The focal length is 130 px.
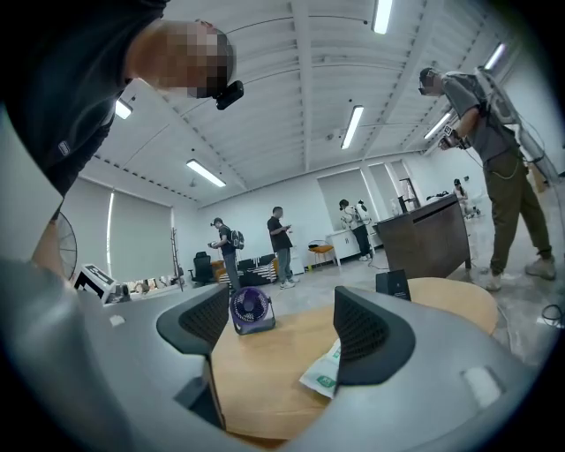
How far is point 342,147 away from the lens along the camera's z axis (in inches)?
104.75

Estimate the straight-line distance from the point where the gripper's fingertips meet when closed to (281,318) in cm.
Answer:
55.6

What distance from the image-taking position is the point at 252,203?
3.979 metres

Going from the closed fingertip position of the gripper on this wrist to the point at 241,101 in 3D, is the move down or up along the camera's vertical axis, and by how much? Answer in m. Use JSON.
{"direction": "up", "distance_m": 1.815}

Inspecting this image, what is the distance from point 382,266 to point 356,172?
303.6cm

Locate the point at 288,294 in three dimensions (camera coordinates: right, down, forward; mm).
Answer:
(122, 1151, 1964)

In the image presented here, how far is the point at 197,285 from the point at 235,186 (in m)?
3.180

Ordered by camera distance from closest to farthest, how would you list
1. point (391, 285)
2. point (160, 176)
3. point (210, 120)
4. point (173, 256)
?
1. point (391, 285)
2. point (210, 120)
3. point (160, 176)
4. point (173, 256)

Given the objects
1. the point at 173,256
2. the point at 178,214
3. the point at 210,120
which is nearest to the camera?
the point at 210,120

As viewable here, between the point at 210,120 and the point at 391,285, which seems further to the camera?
the point at 210,120

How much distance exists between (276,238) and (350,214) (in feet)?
5.783

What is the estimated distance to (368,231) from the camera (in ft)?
9.913

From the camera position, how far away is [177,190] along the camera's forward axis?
10.420 feet

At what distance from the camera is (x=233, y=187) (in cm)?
397.7

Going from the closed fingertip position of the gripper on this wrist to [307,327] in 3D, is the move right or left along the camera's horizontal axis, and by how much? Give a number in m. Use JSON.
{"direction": "right", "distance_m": 0.104}

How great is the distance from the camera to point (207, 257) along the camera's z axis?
3540 mm

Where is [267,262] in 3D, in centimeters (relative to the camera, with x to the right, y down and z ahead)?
(-36.9, 111.9, 356.1)

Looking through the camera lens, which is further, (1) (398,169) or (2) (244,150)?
(1) (398,169)

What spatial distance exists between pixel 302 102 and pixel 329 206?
2.646 m

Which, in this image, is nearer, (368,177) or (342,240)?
(342,240)

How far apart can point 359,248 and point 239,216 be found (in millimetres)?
3355

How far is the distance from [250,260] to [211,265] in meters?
1.182

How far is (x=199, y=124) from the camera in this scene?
5.515 feet

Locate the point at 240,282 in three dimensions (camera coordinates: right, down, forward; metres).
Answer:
(-0.953, 1.440, 2.967)

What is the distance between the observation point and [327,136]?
88.32 inches

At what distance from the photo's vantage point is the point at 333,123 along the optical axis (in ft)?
7.483

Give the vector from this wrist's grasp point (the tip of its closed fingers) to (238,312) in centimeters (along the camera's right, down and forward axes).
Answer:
(-15.5, 29.8, 34.3)
